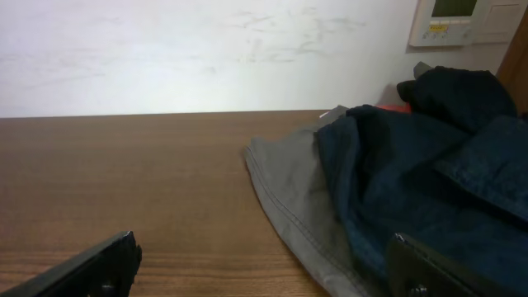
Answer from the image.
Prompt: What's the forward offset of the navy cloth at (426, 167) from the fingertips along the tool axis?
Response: 23.0 cm

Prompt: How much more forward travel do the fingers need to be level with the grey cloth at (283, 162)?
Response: 30.4 cm

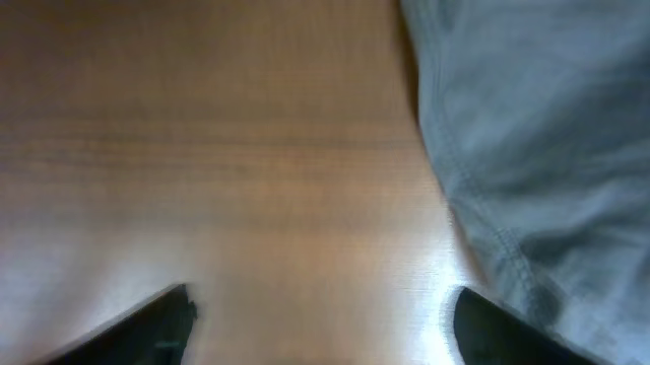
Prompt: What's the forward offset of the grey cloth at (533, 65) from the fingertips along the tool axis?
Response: 17.6 cm

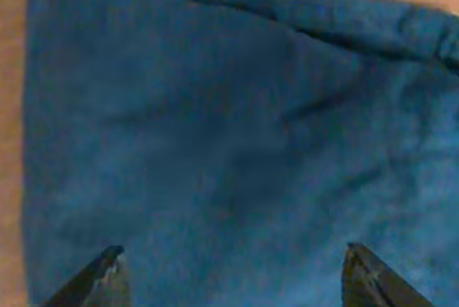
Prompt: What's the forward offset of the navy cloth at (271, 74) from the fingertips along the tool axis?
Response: 11.2 cm

